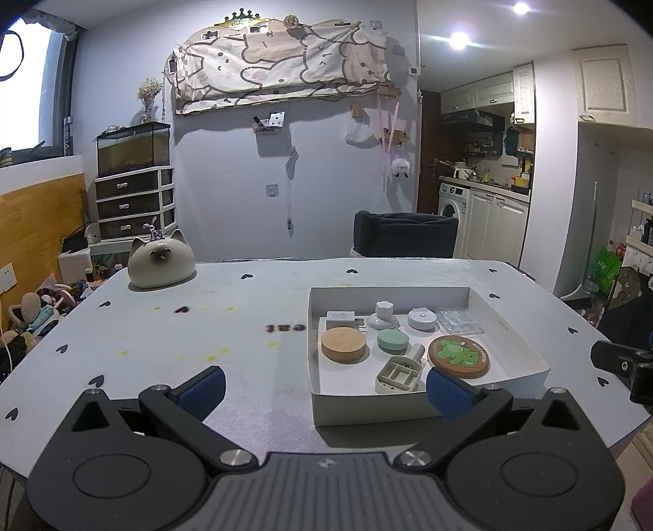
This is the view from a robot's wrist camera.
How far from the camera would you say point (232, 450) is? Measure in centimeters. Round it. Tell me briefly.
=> Point (232, 450) sits about 6 centimetres away.
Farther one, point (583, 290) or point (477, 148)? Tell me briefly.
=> Looks like point (477, 148).
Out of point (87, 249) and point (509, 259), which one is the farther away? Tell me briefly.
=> Point (509, 259), I'd say.
